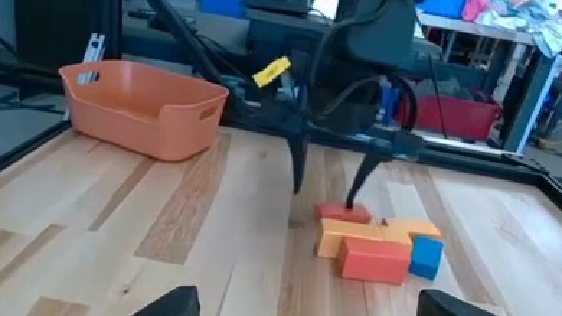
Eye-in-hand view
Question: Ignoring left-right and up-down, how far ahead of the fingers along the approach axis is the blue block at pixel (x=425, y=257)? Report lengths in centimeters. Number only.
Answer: 33.4

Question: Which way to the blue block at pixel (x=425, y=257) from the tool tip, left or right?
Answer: right

